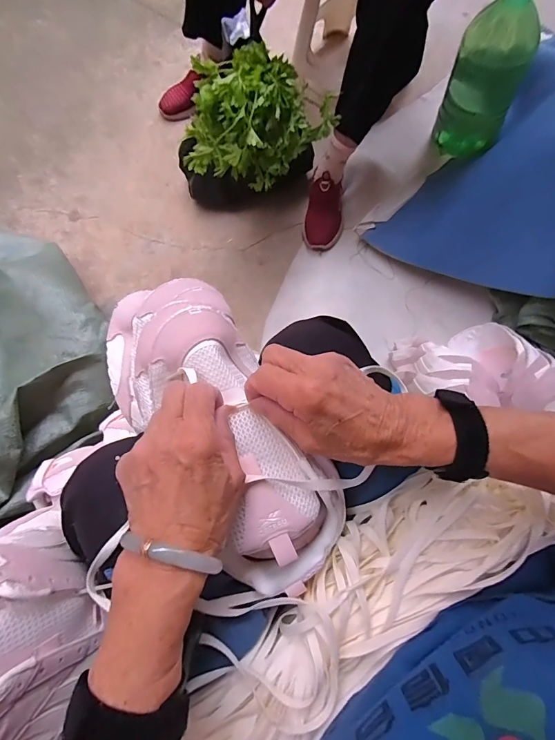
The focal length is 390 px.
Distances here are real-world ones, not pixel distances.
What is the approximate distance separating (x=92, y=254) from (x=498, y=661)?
3.288ft

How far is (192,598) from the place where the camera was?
0.227 meters

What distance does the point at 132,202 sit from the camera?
3.175 ft

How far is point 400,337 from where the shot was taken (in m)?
0.866

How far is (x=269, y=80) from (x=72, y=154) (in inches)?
26.43

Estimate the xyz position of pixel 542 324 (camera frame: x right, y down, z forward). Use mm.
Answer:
(547, -95, 793)

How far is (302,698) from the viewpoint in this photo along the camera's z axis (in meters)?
0.294

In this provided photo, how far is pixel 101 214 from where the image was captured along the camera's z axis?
951mm

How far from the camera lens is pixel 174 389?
0.895ft

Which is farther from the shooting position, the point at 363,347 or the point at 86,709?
the point at 363,347

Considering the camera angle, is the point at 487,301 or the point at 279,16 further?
the point at 279,16

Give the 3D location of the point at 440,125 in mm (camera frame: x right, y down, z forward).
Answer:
(431, -649, 1021)

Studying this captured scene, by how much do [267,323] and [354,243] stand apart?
0.980 feet

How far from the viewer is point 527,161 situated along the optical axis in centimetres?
93.7

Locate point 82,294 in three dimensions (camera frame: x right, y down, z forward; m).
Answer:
(-0.379, -0.147, 0.748)

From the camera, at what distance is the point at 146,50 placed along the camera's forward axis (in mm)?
1158

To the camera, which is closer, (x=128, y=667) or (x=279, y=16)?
(x=128, y=667)

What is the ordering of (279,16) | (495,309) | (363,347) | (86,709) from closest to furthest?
(86,709) < (363,347) < (495,309) < (279,16)

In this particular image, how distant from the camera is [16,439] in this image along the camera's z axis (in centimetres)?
56.4

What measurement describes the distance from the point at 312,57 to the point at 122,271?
2.470 feet

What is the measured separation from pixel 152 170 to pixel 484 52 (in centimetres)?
81.4

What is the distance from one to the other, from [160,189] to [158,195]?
21 millimetres

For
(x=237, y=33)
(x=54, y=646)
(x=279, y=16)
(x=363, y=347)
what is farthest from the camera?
(x=279, y=16)
